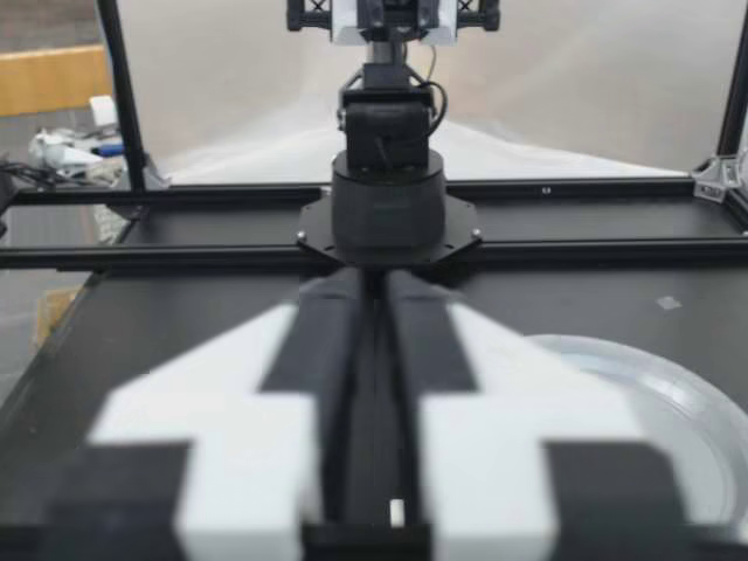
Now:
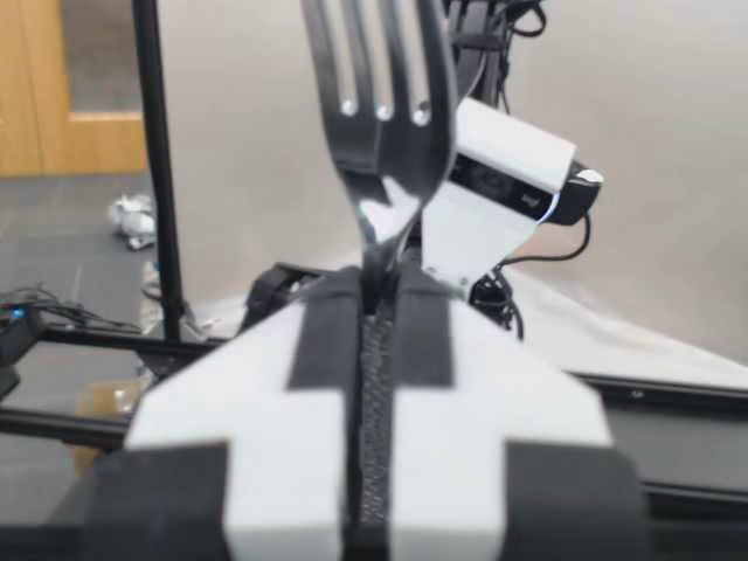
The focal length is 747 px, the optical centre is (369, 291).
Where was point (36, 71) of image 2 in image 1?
out of view
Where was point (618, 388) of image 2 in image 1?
[530, 186]
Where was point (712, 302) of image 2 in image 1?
[604, 114]
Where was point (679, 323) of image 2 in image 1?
[579, 138]
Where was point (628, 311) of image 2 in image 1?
[535, 135]
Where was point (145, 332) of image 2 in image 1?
[112, 185]
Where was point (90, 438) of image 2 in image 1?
[82, 263]
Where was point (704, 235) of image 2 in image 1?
[592, 54]
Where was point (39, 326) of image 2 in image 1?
[12, 190]
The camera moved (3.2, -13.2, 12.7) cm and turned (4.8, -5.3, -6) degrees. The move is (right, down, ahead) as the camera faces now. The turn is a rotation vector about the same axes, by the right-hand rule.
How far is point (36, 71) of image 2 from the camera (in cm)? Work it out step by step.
In image 1: out of view, so can't triangulate
Depth: about 349.3 cm
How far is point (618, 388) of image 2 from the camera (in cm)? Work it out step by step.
In image 1: (530, 186)
Lens distortion: small
Corrected for the turn = (530, 186) rotated by (-4.8, 5.3, 6) degrees = (610, 269)
Disparity in y = 269 - 388 = -119 px
Pixels from centre = 269 - 291 = -22 px
Depth = (focal length * move down - pixels from centre * move ahead) / disparity = (747 * (-13.2) - (-22) * 12.7) / (-119) = (-9860.4 - (-279.4)) / (-119) = -9581 / (-119) = 80.5 cm
